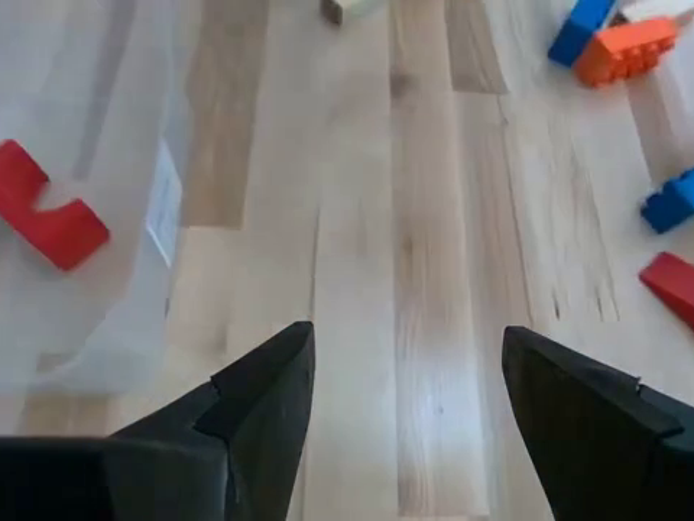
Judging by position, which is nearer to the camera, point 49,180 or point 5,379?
point 5,379

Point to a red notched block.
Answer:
[28, 204]

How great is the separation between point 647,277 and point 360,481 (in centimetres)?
20.2

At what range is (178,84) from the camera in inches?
12.27

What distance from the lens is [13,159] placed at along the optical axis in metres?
0.244

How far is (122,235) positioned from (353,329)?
0.138 m

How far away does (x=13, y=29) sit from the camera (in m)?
0.321

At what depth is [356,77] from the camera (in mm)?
323

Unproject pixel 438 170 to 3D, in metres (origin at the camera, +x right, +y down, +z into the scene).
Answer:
(0.058, -0.057, 0.296)

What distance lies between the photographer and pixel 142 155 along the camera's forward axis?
0.941ft

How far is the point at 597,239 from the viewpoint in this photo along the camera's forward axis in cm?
28.2

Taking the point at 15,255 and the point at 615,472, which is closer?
the point at 615,472

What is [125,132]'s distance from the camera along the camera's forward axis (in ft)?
0.962

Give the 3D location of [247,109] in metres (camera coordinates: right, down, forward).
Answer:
(-0.063, -0.097, 0.306)

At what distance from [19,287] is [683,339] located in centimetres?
36.4

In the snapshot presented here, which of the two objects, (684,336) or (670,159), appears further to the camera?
(670,159)

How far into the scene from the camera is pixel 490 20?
1.165 feet

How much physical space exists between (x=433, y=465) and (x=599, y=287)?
0.466 feet
